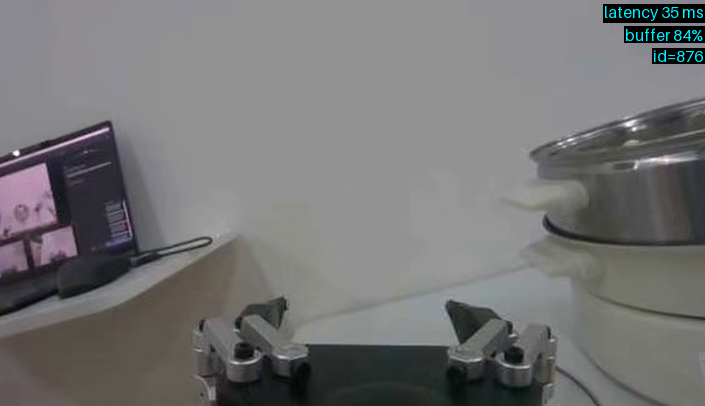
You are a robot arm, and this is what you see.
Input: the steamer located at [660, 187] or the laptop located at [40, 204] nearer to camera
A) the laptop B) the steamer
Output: B
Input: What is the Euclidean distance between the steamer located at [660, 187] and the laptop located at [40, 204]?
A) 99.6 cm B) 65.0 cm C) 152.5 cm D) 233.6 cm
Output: A
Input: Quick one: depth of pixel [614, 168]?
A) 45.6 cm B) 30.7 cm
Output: B
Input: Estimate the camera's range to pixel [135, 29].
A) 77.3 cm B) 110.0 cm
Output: A
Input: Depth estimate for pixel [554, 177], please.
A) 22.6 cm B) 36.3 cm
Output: B
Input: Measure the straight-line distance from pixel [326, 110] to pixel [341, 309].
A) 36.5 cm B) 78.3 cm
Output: A
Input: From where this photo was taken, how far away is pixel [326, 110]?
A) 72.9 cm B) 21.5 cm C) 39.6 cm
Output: A
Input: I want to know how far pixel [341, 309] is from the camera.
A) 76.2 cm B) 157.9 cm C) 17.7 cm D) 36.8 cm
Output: A
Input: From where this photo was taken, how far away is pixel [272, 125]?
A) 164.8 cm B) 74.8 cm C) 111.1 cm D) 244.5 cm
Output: B
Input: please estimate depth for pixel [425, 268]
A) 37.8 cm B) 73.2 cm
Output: B
